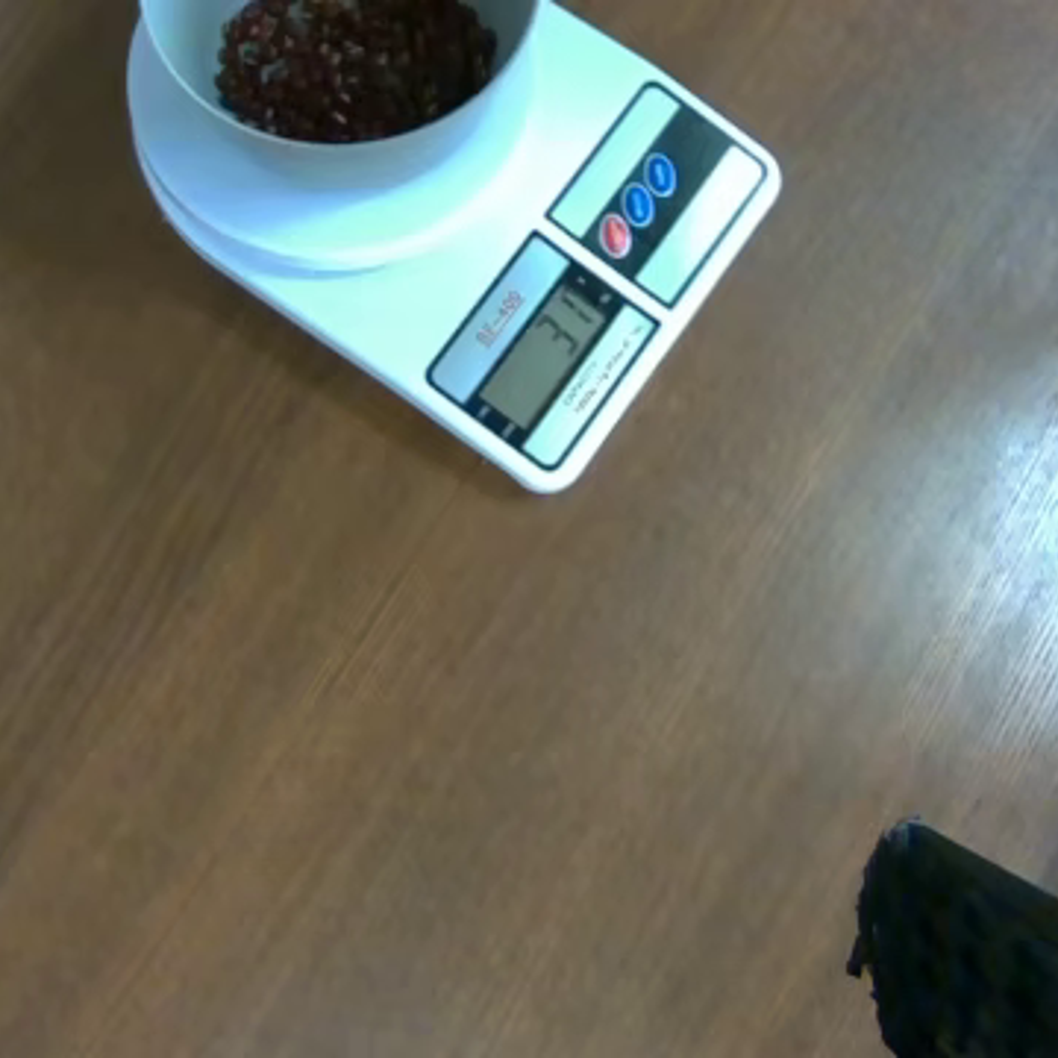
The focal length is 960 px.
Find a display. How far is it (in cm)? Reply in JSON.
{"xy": [559, 336], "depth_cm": 33.0}
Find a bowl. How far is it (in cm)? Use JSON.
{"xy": [409, 148], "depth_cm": 28.5}
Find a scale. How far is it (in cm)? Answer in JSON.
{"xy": [506, 274], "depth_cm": 33.0}
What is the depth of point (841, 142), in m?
0.364
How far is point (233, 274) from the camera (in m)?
0.329
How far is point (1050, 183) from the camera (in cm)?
36.0
